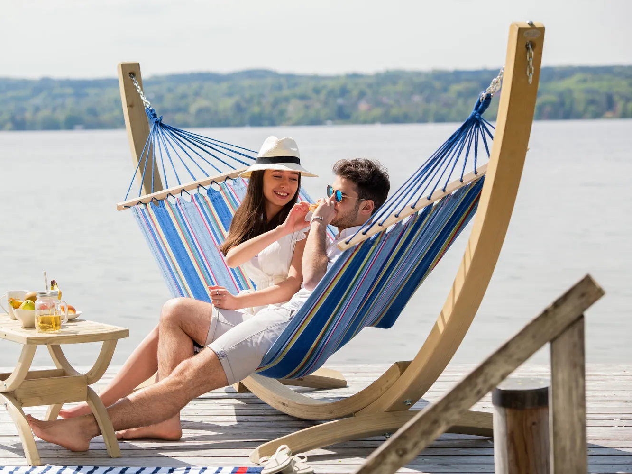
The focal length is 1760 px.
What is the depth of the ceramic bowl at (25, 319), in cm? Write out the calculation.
Endpoints: (13, 313), (35, 313)
Actual size ≈ 7.3 cm
Apparent size = 35 - 13 = 22 px
Depth = focal length * actual size / apparent size = 1760 * 7.3 / 22 = 584.0 cm
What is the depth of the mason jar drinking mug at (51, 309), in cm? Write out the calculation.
Endpoints: (51, 290), (51, 333)
Actual size ≈ 13.9 cm
Apparent size = 333 - 290 = 43 px
Depth = focal length * actual size / apparent size = 1760 * 13.9 / 43 = 568.9 cm
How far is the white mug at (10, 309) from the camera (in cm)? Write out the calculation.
Endpoints: (24, 289), (11, 319)
Actual size ≈ 11.5 cm
Apparent size = sqrt((24 - 11)^2 + (319 - 289)^2) = 33 px
Depth = focal length * actual size / apparent size = 1760 * 11.5 / 33 = 613.3 cm
